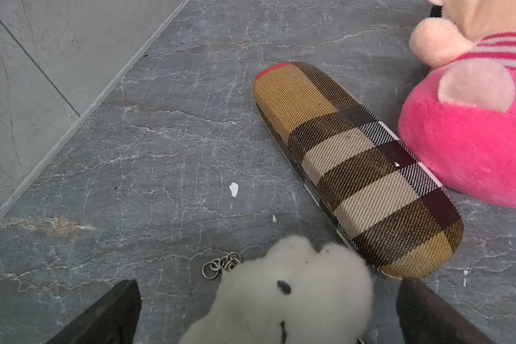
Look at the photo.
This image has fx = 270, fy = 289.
From the wrist camera's view, if the gripper slides left, is it moving away from or toward the pink plush doll? away from
Asked to hand over the right-hand one of the two as seen in the picture, which would you give, the pink plush doll or the white plush? the pink plush doll
If a printer prints this photo starting from its top edge, which of the white plush or the pink plush doll gets printed first? the pink plush doll
With y measured upward from the image's bottom edge, which of the white plush or the pink plush doll comes first when sorting by y ascending? the white plush
